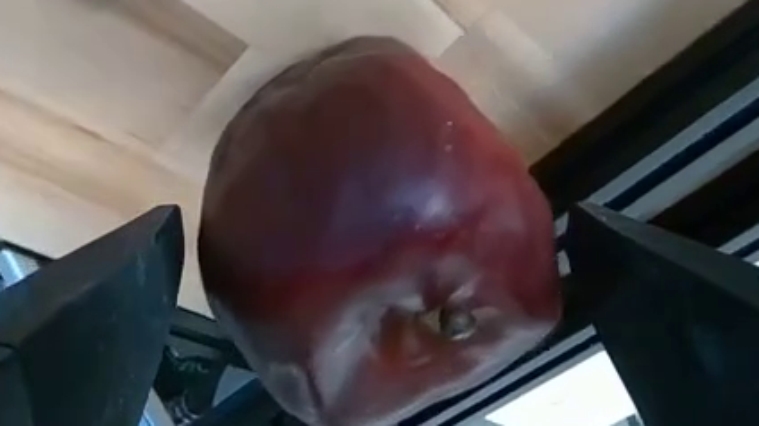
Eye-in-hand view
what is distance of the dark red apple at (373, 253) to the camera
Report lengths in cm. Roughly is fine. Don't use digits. nine centimetres
